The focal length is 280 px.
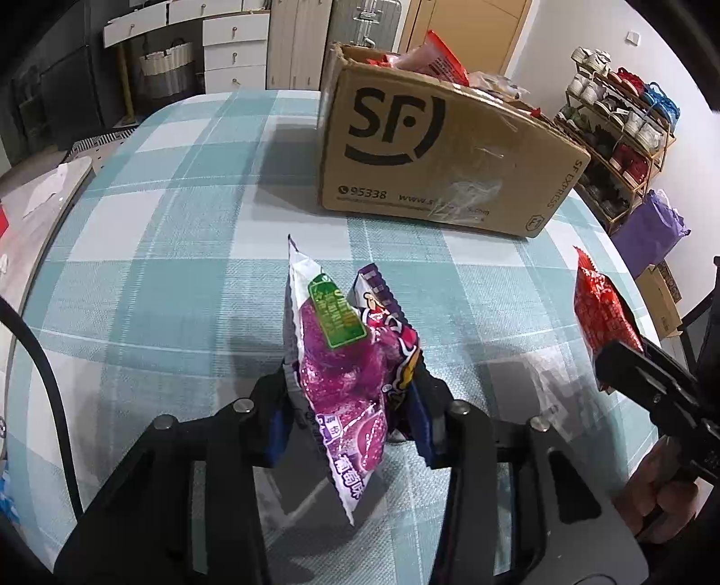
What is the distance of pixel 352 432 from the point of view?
0.268 ft

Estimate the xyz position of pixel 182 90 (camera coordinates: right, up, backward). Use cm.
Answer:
(-116.7, 130.8, -127.6)

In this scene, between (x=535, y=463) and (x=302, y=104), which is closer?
(x=535, y=463)

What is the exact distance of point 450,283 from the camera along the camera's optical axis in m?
0.198

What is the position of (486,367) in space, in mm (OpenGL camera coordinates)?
(89, -57, -164)

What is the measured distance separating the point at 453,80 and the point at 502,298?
192mm

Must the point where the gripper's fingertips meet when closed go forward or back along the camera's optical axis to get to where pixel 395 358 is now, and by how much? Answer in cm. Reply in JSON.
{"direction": "back", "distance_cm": 4.0}

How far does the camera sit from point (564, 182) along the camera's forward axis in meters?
0.169

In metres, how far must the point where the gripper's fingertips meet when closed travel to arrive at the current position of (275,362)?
0.047

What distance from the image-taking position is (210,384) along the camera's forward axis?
13.1 centimetres

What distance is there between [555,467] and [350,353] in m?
0.074

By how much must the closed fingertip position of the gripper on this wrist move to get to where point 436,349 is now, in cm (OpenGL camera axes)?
(5.3, -0.8, -3.6)

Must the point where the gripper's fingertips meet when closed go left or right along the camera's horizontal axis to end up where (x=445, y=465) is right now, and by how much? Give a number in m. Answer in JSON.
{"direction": "right", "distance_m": 0.028}

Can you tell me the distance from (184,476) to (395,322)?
0.277 feet

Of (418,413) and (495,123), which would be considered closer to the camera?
(418,413)

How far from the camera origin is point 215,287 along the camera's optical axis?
166 mm

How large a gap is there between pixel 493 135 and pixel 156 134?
40.7cm

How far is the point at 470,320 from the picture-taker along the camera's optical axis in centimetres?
18.3

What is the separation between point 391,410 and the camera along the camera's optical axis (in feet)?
0.318

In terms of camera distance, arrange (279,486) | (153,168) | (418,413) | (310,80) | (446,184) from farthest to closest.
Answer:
(310,80) > (153,168) > (446,184) > (279,486) > (418,413)

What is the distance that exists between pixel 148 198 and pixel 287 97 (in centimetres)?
29.5

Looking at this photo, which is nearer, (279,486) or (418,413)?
(418,413)

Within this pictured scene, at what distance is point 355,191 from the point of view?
7.66 inches

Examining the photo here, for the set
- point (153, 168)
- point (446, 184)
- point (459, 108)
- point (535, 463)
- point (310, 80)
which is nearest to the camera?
point (535, 463)

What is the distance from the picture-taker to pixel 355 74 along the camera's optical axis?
125 mm

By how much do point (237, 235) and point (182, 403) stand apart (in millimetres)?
125

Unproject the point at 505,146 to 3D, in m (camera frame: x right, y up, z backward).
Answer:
(0.106, 0.094, -0.154)
